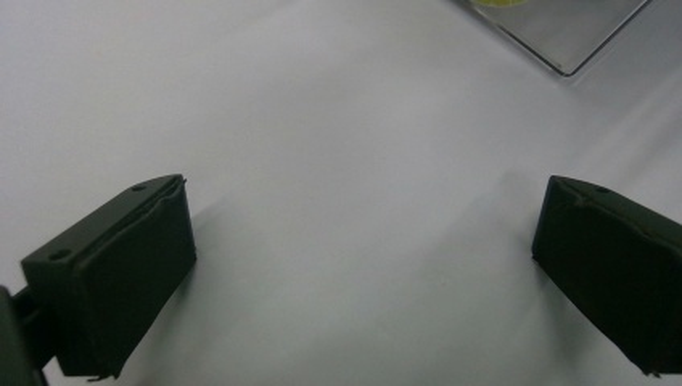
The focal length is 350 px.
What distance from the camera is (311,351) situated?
0.086 m

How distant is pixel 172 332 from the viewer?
0.087 meters

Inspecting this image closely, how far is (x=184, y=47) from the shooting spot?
0.124 m

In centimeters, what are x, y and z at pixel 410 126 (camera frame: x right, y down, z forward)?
(2.2, -2.1, 11.2)

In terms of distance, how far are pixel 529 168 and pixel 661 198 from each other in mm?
39

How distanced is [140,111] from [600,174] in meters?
0.146

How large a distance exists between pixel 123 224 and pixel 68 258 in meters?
0.012

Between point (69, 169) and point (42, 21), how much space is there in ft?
0.221

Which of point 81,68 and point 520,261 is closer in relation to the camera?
point 520,261

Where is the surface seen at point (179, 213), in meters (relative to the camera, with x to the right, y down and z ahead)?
(-0.036, 0.004, 0.077)

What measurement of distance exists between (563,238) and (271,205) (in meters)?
0.072

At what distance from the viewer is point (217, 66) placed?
4.74 inches

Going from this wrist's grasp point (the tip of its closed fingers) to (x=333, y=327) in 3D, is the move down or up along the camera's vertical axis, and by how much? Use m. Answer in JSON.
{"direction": "down", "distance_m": 0.032}

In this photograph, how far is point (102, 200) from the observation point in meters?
0.101

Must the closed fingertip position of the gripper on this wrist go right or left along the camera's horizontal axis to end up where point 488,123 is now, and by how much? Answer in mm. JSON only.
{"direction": "right", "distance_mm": 38}

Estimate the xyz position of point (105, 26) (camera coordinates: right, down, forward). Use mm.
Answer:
(-87, -61, 127)

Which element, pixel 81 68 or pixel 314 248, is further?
pixel 81 68

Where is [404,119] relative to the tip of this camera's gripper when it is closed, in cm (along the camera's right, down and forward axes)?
(1.1, -2.6, 0.1)

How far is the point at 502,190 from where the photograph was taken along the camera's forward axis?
0.103 meters

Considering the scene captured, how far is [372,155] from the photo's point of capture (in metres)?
0.107

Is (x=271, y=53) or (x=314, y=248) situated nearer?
(x=314, y=248)

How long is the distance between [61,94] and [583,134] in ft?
0.562

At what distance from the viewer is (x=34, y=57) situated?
0.122 metres

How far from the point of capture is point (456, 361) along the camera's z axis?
85mm

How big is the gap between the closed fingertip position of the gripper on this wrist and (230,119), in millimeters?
52
